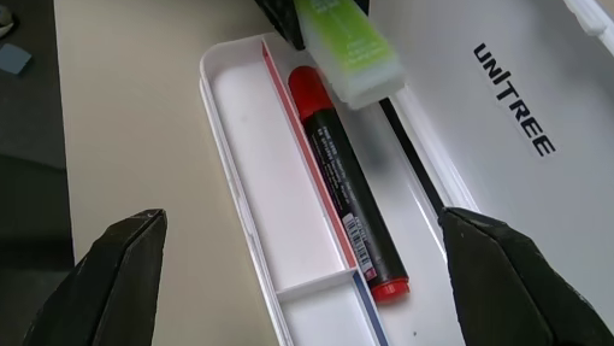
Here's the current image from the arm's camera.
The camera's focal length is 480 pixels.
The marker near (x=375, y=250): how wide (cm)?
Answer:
1.7 cm
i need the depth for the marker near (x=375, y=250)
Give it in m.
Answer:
0.193 m
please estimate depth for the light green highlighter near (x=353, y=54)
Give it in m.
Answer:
0.174 m
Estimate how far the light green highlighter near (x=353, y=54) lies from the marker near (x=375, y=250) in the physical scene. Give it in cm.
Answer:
7.7 cm
